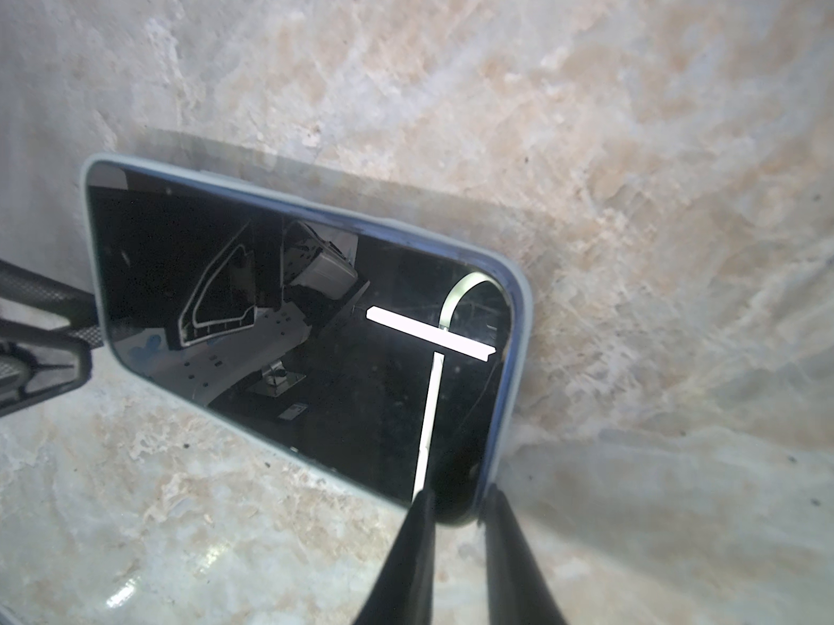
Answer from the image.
To land the fingertips on the phone at 339,329, translate the gripper 0.035m to the left, 0.033m up and 0.032m forward.
